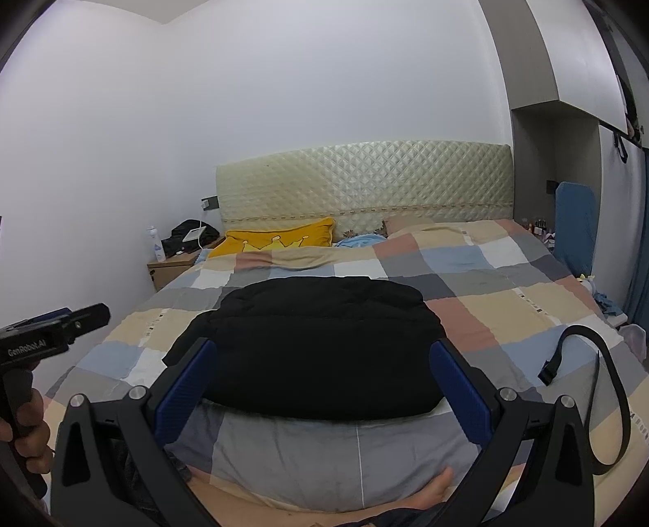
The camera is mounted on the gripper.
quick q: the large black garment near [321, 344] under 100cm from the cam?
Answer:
Yes.
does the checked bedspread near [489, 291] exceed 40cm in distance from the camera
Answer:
Yes.
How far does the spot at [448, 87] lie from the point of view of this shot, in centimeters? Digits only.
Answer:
103.0
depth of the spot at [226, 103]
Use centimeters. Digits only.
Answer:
125.9
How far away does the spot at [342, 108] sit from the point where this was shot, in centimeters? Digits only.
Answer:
119.1
